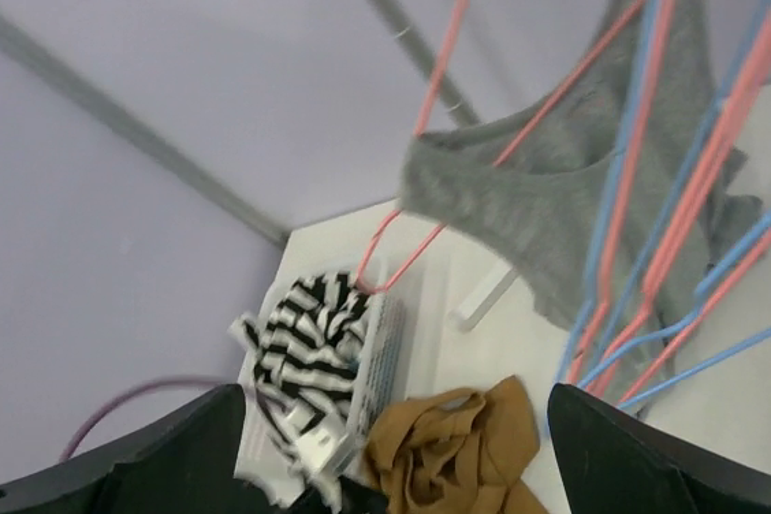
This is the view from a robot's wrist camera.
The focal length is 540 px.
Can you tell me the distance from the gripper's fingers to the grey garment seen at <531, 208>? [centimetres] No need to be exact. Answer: I'd put it at 30 cm.
